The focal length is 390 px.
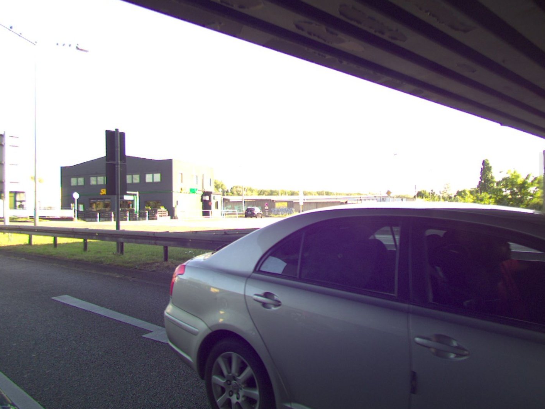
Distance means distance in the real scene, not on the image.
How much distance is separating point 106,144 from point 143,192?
4050cm

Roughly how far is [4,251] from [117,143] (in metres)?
5.73

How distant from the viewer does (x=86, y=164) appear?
53.5 meters

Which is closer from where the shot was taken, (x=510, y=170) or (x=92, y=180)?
(x=510, y=170)

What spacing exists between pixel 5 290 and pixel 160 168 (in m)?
43.0

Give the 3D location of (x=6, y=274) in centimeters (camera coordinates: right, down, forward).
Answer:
(-621, 157, 943)

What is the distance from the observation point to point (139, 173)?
50.3m

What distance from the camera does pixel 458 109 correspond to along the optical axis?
46.3 ft

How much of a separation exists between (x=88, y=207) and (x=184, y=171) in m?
13.9

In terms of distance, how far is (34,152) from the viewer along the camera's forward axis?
19869 millimetres

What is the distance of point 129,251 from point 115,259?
8.10 ft

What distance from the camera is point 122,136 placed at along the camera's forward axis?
11.6 meters

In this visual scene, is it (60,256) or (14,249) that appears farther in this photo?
(14,249)

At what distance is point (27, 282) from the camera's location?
323 inches

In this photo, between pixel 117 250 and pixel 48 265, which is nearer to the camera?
pixel 48 265

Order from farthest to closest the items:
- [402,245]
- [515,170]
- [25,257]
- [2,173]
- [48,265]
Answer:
[515,170] > [2,173] > [25,257] > [48,265] > [402,245]

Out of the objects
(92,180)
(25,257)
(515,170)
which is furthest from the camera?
(92,180)

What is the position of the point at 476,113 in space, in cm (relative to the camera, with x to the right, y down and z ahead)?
(800, -347, 1461)

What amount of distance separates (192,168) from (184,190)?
3758mm

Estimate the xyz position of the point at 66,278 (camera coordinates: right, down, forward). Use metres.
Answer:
(-4.40, 1.53, 8.55)

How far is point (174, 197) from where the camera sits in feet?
160

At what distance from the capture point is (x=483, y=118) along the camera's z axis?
50.4ft

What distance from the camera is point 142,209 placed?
50.1m
